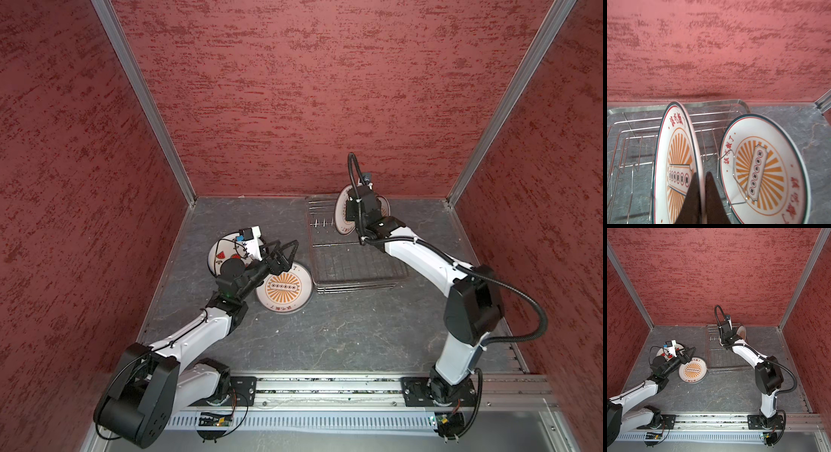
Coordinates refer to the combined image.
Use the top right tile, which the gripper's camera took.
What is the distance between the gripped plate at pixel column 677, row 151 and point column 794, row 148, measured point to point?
Approximately 0.146 metres.

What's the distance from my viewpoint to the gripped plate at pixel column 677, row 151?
Approximately 0.155 metres.

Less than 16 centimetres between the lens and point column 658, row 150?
No.

